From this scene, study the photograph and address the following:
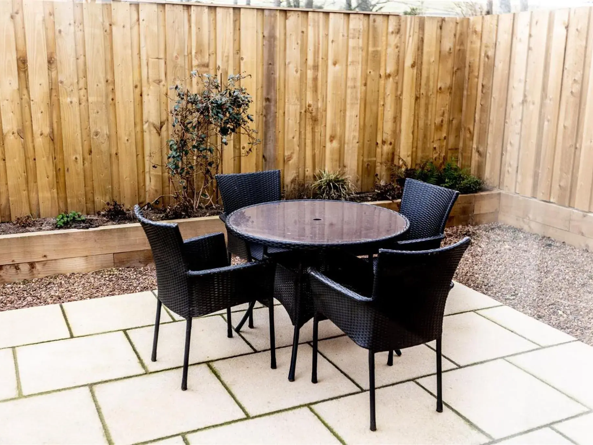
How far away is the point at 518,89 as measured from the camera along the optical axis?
5513mm

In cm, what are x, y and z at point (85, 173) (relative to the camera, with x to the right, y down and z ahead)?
(-172, -40, 476)

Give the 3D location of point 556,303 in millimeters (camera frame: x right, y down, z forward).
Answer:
(1788, 557, 3971)

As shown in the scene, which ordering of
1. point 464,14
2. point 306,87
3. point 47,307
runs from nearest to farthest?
1. point 47,307
2. point 464,14
3. point 306,87

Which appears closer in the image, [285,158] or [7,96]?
[7,96]

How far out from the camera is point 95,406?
268cm

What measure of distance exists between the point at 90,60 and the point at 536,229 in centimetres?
419

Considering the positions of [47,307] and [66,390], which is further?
[47,307]

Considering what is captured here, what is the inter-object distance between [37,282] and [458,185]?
3.96m

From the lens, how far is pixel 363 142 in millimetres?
5736

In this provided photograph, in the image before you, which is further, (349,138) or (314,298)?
(349,138)

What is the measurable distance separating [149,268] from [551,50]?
393 cm

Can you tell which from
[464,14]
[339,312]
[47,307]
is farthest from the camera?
[464,14]

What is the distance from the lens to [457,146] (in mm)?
6203

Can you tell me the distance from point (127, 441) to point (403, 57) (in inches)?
177

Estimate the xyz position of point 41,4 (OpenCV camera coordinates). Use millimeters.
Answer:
(-1911, -1639, 4391)

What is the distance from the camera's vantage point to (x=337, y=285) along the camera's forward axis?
2636 mm

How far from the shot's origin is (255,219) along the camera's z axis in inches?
132

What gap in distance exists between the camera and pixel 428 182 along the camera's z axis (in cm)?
582

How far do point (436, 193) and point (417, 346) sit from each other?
971mm

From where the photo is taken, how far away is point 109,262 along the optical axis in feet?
14.7

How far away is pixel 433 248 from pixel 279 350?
3.59ft

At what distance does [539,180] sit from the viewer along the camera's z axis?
5.39m
